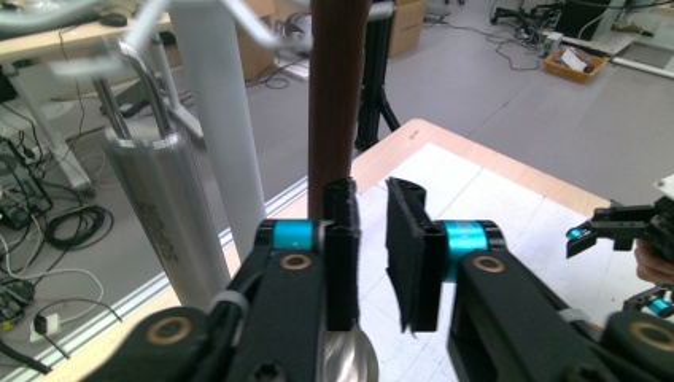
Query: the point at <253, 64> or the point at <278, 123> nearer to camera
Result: the point at <278, 123>
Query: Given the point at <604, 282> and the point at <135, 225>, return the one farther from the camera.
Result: the point at <135, 225>
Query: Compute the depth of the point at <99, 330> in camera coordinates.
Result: ~3.4 ft
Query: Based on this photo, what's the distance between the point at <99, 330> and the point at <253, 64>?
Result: ~5.7 ft
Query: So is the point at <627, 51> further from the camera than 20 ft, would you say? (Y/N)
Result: N
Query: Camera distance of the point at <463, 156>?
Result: ~2.5 ft
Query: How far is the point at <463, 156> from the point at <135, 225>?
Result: ~4.1 ft
